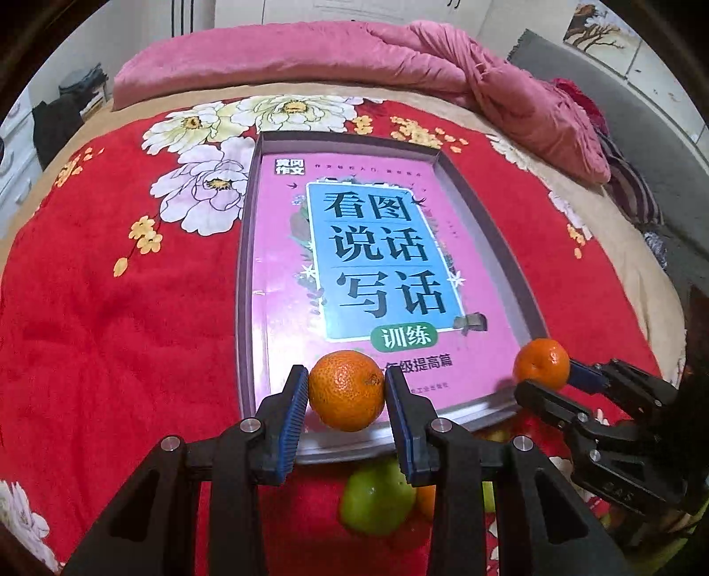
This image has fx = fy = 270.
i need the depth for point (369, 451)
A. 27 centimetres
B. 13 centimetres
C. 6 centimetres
B. 13 centimetres
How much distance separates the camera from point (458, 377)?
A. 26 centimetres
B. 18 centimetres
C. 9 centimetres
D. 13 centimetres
B. 18 centimetres
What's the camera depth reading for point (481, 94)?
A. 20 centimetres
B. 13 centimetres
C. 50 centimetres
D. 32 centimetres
C. 50 centimetres
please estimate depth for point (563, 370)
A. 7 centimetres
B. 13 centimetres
B. 13 centimetres
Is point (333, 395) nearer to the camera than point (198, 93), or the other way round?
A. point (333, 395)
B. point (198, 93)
A. point (333, 395)
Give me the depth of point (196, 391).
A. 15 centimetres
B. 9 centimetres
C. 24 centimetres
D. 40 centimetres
A. 15 centimetres
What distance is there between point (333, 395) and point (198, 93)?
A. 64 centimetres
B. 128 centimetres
A. 64 centimetres
